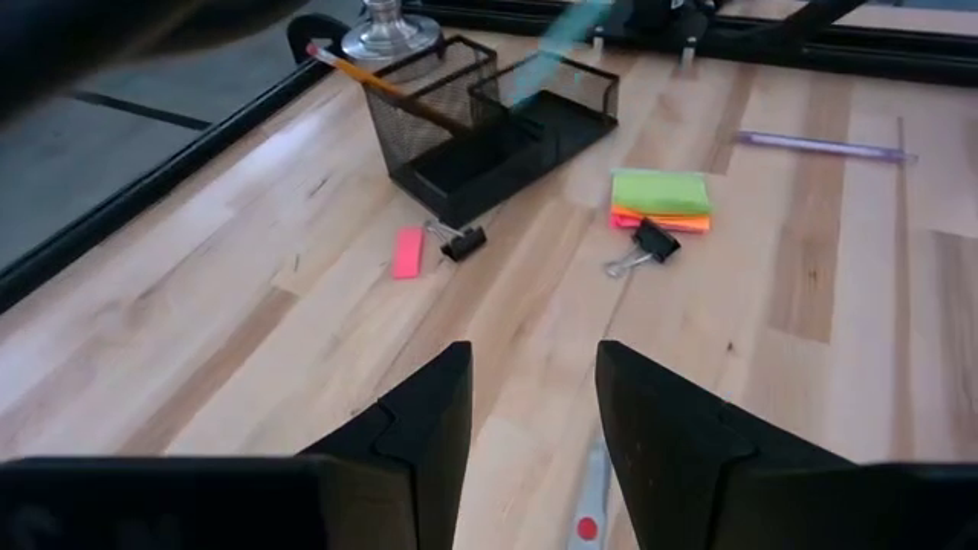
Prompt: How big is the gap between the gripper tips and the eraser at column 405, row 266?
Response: About 29.3 cm

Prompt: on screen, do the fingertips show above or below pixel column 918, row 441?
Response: Above

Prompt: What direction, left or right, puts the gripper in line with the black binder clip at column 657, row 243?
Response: Right

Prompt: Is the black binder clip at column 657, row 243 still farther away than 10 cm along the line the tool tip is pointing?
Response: Yes

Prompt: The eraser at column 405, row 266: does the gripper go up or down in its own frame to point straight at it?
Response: Down

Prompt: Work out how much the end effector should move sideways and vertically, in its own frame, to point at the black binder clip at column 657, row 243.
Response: 11.3 cm to the right / 4.6 cm down

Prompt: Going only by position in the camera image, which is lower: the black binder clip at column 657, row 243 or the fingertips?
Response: The fingertips

